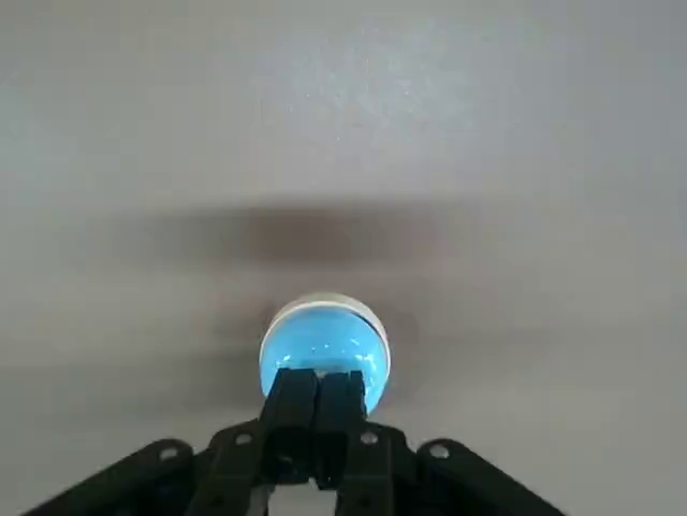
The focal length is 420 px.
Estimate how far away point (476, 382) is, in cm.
21.2
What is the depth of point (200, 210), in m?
0.191
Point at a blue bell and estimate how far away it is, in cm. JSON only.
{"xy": [323, 346], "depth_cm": 17.6}
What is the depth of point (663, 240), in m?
0.196
